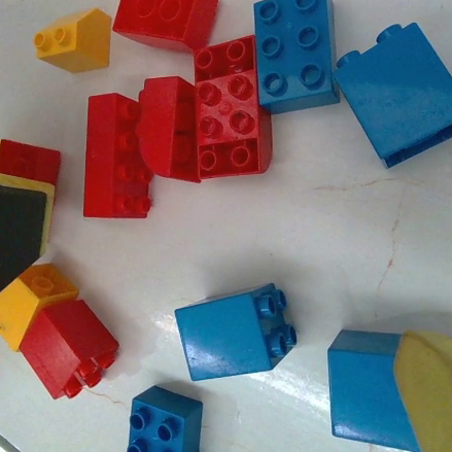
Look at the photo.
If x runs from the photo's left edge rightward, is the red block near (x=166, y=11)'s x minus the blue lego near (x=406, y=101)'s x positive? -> no
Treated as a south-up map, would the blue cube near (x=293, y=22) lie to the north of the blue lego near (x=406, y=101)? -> no
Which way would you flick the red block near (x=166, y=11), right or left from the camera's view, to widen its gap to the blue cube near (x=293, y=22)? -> left
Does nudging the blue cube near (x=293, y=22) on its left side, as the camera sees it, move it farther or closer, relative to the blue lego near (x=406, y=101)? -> closer
